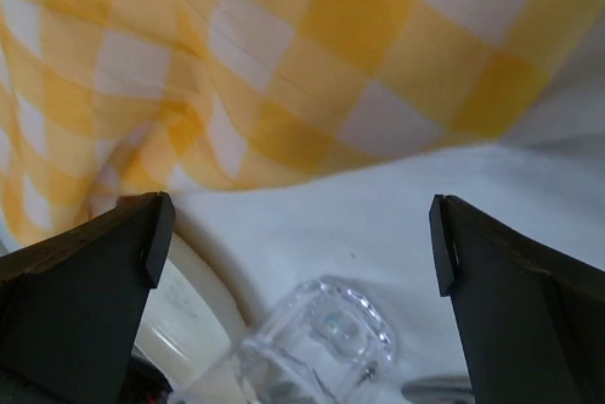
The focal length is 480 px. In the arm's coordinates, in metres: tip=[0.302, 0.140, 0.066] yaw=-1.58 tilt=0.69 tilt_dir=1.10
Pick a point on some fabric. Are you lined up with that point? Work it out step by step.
Fabric: pixel (176, 24)
Going straight down, the gripper lands at: (335, 174)
Offset right in the image ≈ -0.067 m
Offset up in the image ≈ 0.039 m
Image right, in the arm's axes = (cos(yaw), sin(yaw)) = (cos(-1.58), sin(-1.58)) = (-0.009, -1.000)
Image up, in the arm's axes = (-sin(yaw), cos(yaw)) = (1.000, -0.009)
Move = offset right × image right + offset up × image up = -0.067 × (-0.009, -1.000) + 0.039 × (1.000, -0.009) = (0.040, 0.067) m
Goal = tip + move = (0.302, 0.140) + (0.040, 0.067) = (0.342, 0.207) m
Distance to move = √(0.040² + 0.067²) = 0.078 m
Lined up (within 0.02 m)? 0.078 ≥ 0.02, so no
